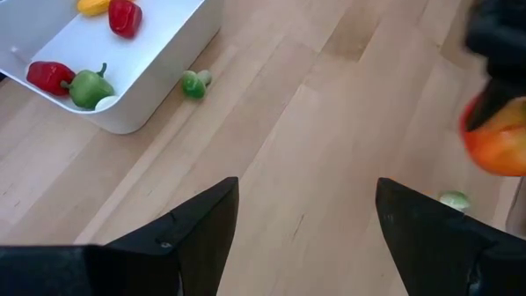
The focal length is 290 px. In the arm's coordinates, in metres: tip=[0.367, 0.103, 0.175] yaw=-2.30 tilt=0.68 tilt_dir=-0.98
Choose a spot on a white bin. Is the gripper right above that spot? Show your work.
White bin: at (47, 33)
Going straight down, the gripper lands at: (258, 216)
Error right in the image: about -0.215 m
Error up in the image: about 0.171 m
Image right, in the arm's axes = (cos(yaw), sin(yaw)) = (cos(-2.30), sin(-2.30)) = (-0.666, -0.746)
Image up, in the arm's axes = (-sin(yaw), cos(yaw)) = (0.746, -0.666)
Move = error right * image right + error up * image up = -0.215 * (-0.666, -0.746) + 0.171 * (0.746, -0.666) = (0.271, 0.047) m
Goal = tip + move = (0.367, 0.103) + (0.271, 0.047) = (0.638, 0.150) m
Distance to move = sqrt(0.271^2 + 0.047^2) = 0.275 m
Lined up (within 0.02 m)? 0.275 >= 0.02, so no
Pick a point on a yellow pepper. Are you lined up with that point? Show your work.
Yellow pepper: at (92, 5)
Going straight down, the gripper lands at: (258, 216)
Error right in the image: about -0.178 m
Error up in the image: about 0.204 m
Image right, in the arm's axes = (cos(yaw), sin(yaw)) = (cos(-2.30), sin(-2.30)) = (-0.666, -0.746)
Image up, in the arm's axes = (-sin(yaw), cos(yaw)) = (0.746, -0.666)
Move = error right * image right + error up * image up = -0.178 * (-0.666, -0.746) + 0.204 * (0.746, -0.666) = (0.271, -0.003) m
Goal = tip + move = (0.367, 0.103) + (0.271, -0.003) = (0.638, 0.100) m
Distance to move = sqrt(0.271^2 + (-0.003)^2) = 0.271 m
Lined up (within 0.02 m)? 0.271 >= 0.02, so no
